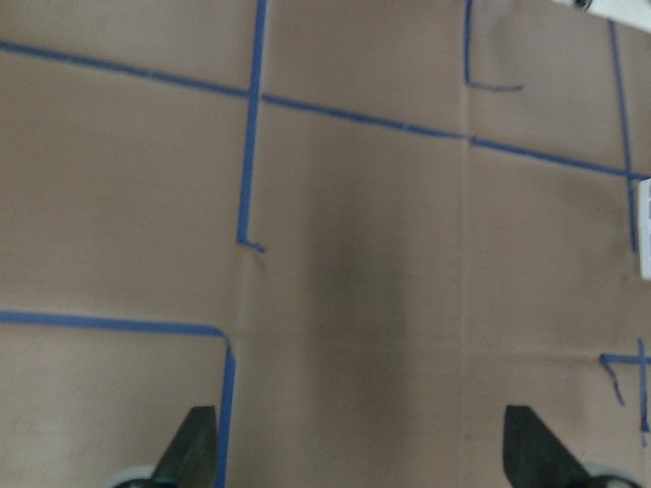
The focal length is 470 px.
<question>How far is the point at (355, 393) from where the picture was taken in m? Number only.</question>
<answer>0.453</answer>
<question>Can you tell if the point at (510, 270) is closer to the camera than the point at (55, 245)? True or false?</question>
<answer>False.</answer>
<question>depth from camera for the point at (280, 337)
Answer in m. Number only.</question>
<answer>0.439</answer>
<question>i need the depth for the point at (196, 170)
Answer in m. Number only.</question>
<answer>0.441</answer>
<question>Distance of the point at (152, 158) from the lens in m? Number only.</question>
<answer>0.430</answer>
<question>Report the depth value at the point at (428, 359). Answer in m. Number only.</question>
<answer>0.482</answer>
